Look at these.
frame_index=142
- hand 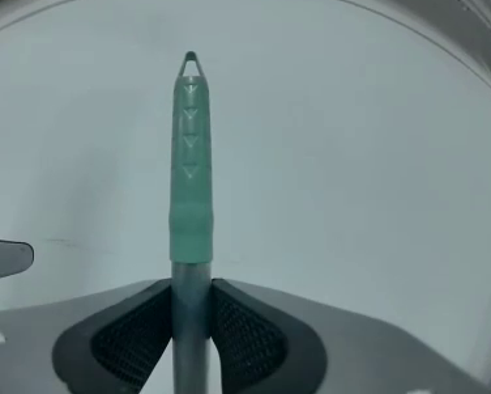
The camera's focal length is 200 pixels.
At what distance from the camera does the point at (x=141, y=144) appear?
About 36.2 centimetres

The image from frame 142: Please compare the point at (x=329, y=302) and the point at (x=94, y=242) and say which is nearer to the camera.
The point at (x=94, y=242)

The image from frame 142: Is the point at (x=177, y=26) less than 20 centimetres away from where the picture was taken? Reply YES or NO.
NO

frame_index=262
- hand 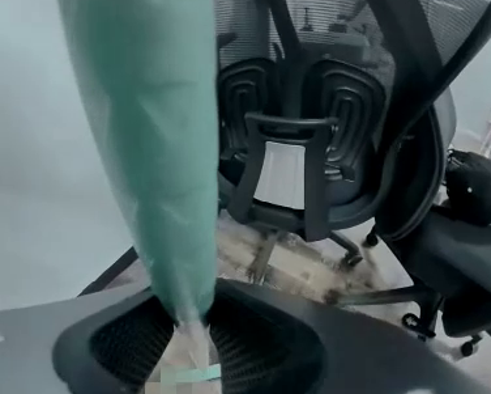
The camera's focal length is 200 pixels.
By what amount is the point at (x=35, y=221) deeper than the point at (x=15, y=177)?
About 7.6 centimetres

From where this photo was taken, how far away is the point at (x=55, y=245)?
About 40.7 centimetres

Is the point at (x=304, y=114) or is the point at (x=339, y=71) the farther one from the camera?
The point at (x=304, y=114)

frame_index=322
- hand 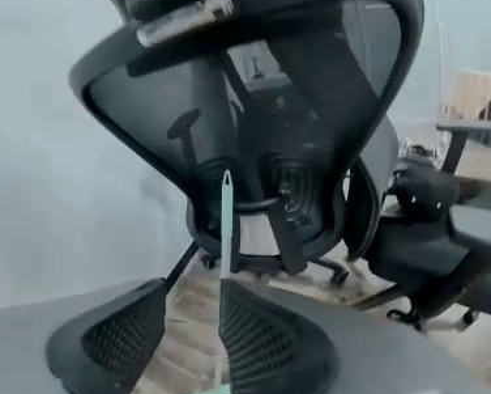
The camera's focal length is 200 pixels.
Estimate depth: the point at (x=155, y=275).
About 78.4 centimetres

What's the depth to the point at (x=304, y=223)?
About 55.2 centimetres

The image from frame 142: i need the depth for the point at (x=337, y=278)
About 39.3 centimetres

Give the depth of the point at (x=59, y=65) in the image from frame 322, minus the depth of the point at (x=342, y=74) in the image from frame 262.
5.3 centimetres

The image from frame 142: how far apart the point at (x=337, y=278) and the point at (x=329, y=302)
About 5.2 centimetres

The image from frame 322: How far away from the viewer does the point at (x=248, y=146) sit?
About 38.9 centimetres

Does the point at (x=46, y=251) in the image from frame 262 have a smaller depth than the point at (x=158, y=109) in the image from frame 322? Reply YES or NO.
NO

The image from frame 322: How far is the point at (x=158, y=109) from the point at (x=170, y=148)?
About 10.3 centimetres

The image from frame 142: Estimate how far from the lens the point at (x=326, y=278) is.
About 38.8 centimetres

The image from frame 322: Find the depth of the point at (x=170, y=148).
About 38.6 centimetres

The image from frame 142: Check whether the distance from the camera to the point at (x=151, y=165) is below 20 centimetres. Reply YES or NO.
NO

